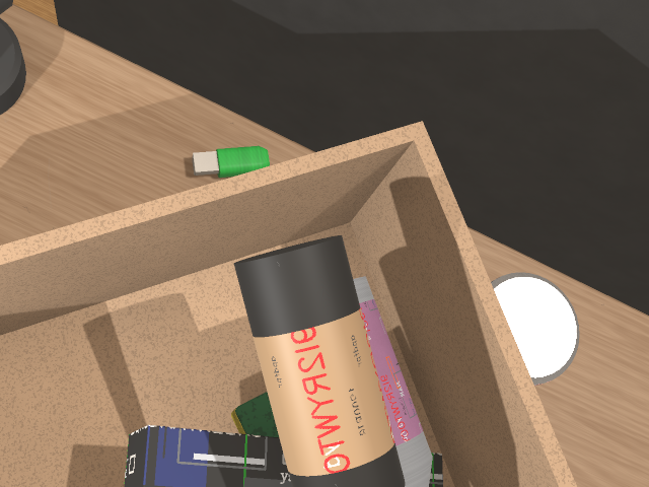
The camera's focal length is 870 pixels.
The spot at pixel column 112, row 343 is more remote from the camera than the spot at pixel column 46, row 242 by 0.156 m.
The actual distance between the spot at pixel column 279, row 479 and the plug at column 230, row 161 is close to 0.242 m.
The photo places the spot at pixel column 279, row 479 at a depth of 0.532 m.
